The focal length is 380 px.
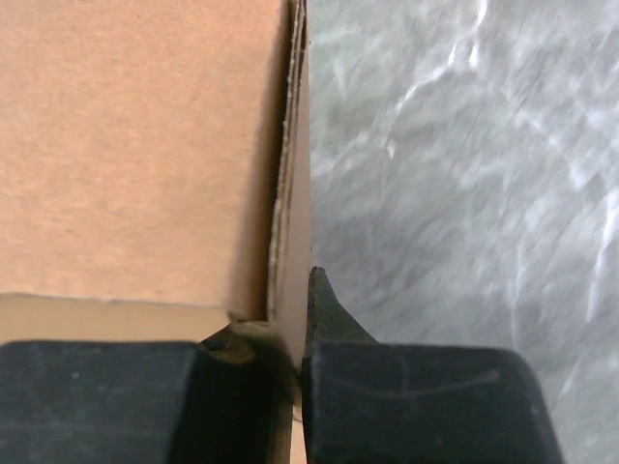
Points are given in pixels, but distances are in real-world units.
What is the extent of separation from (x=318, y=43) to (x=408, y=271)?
6.72 inches

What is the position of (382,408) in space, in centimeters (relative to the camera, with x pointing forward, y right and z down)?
(3.0, 0.5, 1.4)

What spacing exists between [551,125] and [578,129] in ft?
0.058

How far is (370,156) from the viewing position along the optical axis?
24.9 cm

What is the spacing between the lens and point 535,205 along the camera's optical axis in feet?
0.783

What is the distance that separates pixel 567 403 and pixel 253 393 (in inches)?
9.22

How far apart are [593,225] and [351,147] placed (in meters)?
0.159

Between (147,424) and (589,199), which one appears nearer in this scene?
(147,424)

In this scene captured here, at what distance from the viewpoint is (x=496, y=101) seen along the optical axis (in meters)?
0.256

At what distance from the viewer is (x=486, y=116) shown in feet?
0.831

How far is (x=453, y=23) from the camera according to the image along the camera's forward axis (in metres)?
0.271

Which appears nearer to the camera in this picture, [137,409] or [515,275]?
[137,409]

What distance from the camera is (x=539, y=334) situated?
22.1 centimetres

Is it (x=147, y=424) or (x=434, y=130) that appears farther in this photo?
(x=434, y=130)

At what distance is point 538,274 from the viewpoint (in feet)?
0.751

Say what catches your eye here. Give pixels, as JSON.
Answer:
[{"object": "paper box", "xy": [135, 145]}]

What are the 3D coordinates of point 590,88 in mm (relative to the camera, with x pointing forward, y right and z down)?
(257, 187, -97)

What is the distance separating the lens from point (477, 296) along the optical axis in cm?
22.7
